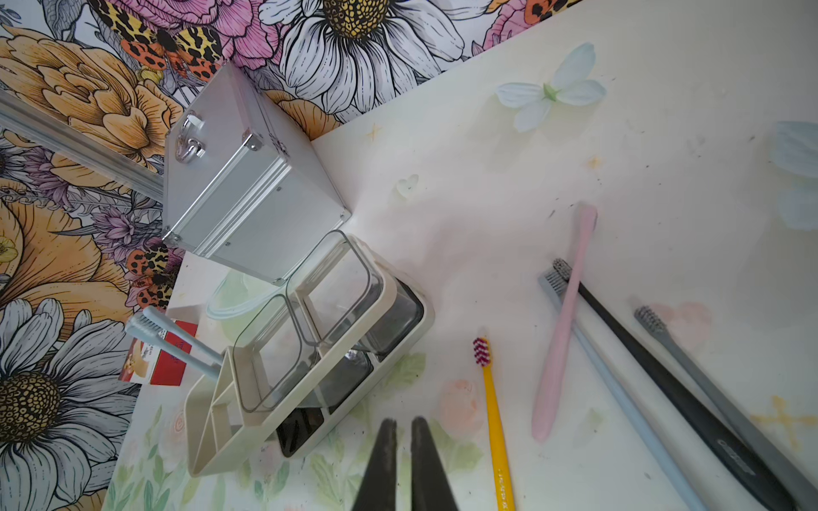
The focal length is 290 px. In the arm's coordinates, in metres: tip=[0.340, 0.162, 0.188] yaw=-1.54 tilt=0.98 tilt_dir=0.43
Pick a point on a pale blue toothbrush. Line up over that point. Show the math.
Pale blue toothbrush: at (618, 398)
Where the gripper would land: (511, 411)
Offset right in the image ≈ 0.076 m
Offset up in the image ≈ 0.011 m
Image right, in the arm's axes = (cos(yaw), sin(yaw)) = (cos(-1.54), sin(-1.54)) = (0.031, -1.000)
Image up, in the arm's axes = (-sin(yaw), cos(yaw)) = (1.000, 0.031)
Move = offset right × image right + offset up × image up = 0.076 × (0.031, -1.000) + 0.011 × (1.000, 0.031) = (0.013, -0.076) m
Target = tip + move = (0.340, 0.162) + (0.013, -0.076) = (0.353, 0.086) m
Distance to move = √(0.013² + (-0.076)²) = 0.077 m
Lined up to begin with (within 0.02 m)? 0.077 ≥ 0.02, so no
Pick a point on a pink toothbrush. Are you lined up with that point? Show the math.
Pink toothbrush: at (562, 332)
Where the gripper would land: (511, 411)
Offset right in the image ≈ 0.049 m
Offset up in the image ≈ 0.058 m
Image right, in the arm's axes = (cos(yaw), sin(yaw)) = (cos(-1.54), sin(-1.54)) = (0.031, -1.000)
Image up, in the arm's axes = (-sin(yaw), cos(yaw)) = (1.000, 0.031)
Move = offset right × image right + offset up × image up = 0.049 × (0.031, -1.000) + 0.058 × (1.000, 0.031) = (0.060, -0.047) m
Target = tip + move = (0.340, 0.162) + (0.060, -0.047) = (0.400, 0.115) m
Distance to move = √(0.060² + (-0.047)²) = 0.076 m
Lined up (within 0.02 m)? 0.076 ≥ 0.02, so no
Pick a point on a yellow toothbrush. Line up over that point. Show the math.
Yellow toothbrush: at (496, 420)
Where the gripper would land: (511, 411)
Offset right in the image ≈ -0.012 m
Offset up in the image ≈ -0.006 m
Image right, in the arm's axes = (cos(yaw), sin(yaw)) = (cos(-1.54), sin(-1.54)) = (0.031, -1.000)
Image up, in the arm's axes = (-sin(yaw), cos(yaw)) = (1.000, 0.031)
Move = offset right × image right + offset up × image up = -0.012 × (0.031, -1.000) + (-0.006) × (1.000, 0.031) = (-0.006, 0.012) m
Target = tip + move = (0.340, 0.162) + (-0.006, 0.012) = (0.334, 0.174) m
Distance to move = √((-0.006)² + 0.012²) = 0.013 m
Lined up to begin with (within 0.02 m)? 0.013 < 0.02, so yes
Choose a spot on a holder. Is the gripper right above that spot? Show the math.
Holder: at (208, 425)
Where the gripper would land: (511, 411)
Offset right in the image ≈ -0.236 m
Offset up in the image ≈ -0.013 m
Image right, in the arm's axes = (cos(yaw), sin(yaw)) = (cos(-1.54), sin(-1.54)) = (0.031, -1.000)
Image up, in the arm's axes = (-sin(yaw), cos(yaw)) = (1.000, 0.031)
Move = offset right × image right + offset up × image up = -0.236 × (0.031, -1.000) + (-0.013) × (1.000, 0.031) = (-0.020, 0.236) m
Target = tip + move = (0.340, 0.162) + (-0.020, 0.236) = (0.320, 0.398) m
Distance to move = √((-0.020)² + 0.236²) = 0.237 m
Lined up (within 0.02 m)? 0.237 ≥ 0.02, so no
